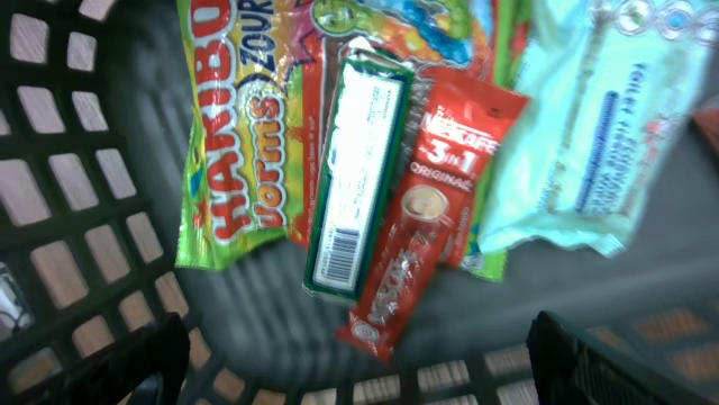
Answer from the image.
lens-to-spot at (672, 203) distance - 7.1 inches
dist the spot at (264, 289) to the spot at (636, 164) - 7.6 inches
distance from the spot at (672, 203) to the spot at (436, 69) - 5.5 inches
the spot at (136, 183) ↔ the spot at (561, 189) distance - 8.1 inches
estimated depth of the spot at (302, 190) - 6.3 inches
